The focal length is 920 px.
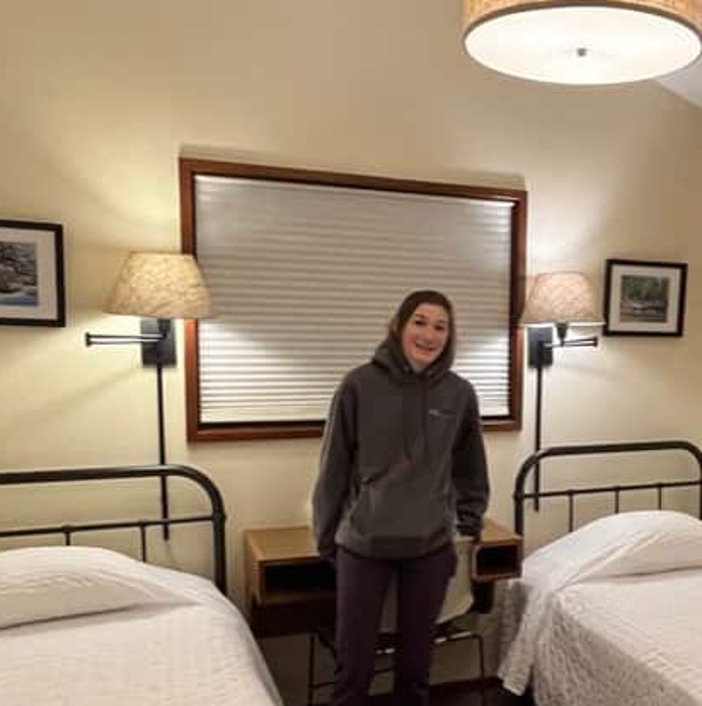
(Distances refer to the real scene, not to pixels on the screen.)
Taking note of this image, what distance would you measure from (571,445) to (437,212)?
103cm

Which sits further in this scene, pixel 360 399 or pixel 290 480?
pixel 290 480

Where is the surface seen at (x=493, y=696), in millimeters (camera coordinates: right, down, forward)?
(553, 1362, 3480)

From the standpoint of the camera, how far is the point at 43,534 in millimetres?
3119

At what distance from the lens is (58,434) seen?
10.3 ft

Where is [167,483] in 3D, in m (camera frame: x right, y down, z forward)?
(-0.60, 0.45, 3.23)

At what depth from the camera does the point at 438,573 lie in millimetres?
2630

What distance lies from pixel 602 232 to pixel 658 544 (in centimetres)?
127

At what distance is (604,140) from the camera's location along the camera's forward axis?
3.63m

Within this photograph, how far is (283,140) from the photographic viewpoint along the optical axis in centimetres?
333

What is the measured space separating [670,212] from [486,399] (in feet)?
3.63

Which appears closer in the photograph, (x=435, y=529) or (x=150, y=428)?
(x=435, y=529)

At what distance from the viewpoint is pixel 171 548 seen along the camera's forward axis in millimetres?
3243

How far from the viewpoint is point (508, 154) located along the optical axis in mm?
3536

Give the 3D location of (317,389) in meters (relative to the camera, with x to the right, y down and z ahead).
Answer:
(-0.11, 0.14, 3.36)

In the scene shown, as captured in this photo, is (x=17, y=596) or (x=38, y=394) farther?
(x=38, y=394)

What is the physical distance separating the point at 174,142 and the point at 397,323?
3.44 ft

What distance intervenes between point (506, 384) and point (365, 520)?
3.76ft

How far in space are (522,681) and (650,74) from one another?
6.69 ft

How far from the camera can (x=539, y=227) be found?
11.7 ft

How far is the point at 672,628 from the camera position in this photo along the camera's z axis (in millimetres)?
2514
